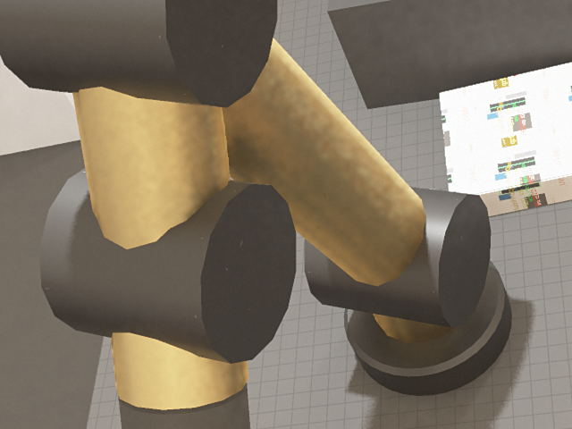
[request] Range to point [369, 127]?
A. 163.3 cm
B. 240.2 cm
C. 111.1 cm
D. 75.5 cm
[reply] C. 111.1 cm
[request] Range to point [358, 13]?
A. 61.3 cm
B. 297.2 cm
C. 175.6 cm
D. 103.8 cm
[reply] D. 103.8 cm
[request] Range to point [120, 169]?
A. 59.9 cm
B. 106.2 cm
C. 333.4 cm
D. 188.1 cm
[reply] A. 59.9 cm
